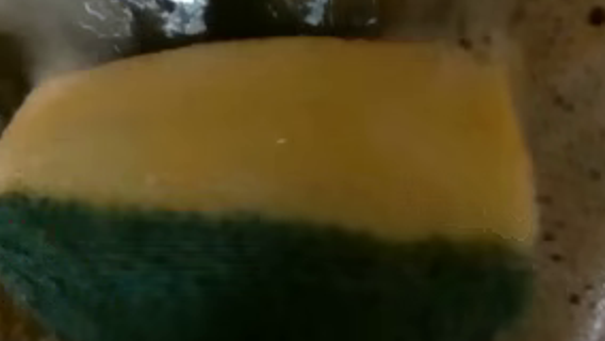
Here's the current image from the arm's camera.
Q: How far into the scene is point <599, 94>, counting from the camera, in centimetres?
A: 7.6 centimetres from the camera.
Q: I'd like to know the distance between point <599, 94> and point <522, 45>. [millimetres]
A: roughly 10 millimetres
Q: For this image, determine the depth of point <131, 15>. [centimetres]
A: Roughly 7.6 centimetres.
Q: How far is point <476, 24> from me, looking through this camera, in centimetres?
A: The camera is 7.4 centimetres from point <476, 24>.
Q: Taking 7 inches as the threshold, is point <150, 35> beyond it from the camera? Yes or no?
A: no
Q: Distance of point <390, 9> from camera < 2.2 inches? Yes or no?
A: no
